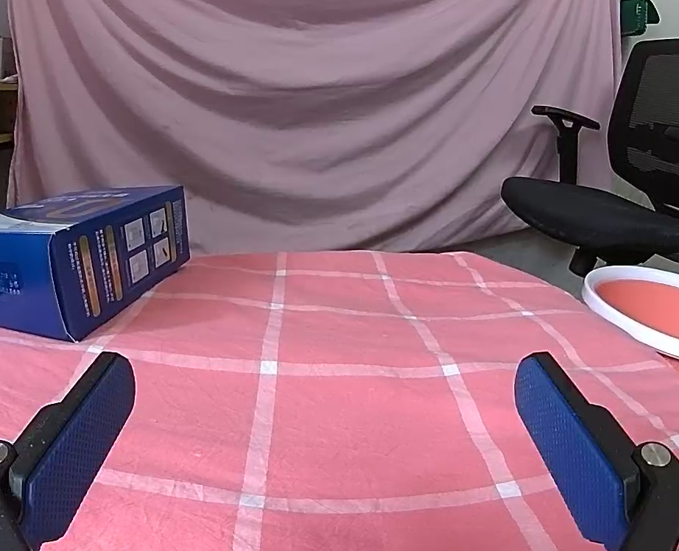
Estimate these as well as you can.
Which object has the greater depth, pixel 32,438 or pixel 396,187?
pixel 396,187
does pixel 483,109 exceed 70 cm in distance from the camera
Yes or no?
yes
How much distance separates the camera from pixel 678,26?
around 118.2 cm
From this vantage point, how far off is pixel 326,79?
around 108.3 cm
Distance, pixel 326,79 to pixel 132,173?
around 56.3 cm
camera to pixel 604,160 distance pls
around 121.1 cm
